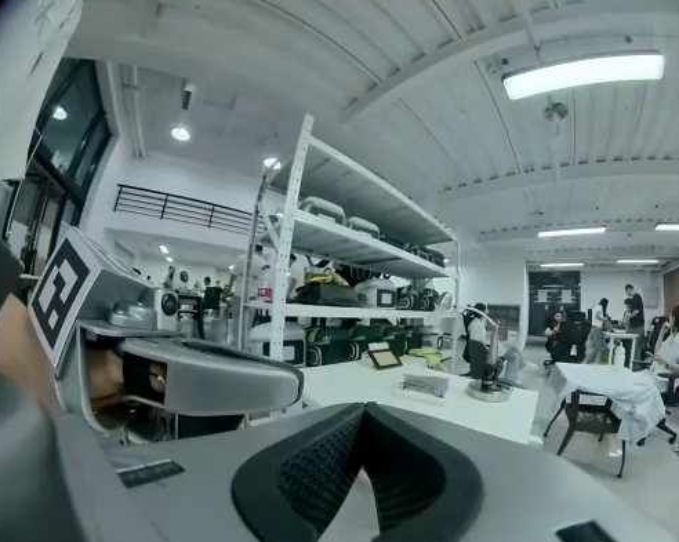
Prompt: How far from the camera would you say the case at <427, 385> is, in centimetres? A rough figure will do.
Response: 58 cm, roughly.

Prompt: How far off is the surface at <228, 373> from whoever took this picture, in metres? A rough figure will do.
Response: Looks like 0.10 m.

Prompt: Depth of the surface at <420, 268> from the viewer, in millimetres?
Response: I'd say 1689 mm.

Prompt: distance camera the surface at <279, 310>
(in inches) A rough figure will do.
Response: About 33 in.

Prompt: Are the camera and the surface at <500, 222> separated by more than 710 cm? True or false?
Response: false

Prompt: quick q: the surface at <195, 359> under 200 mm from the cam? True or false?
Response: true

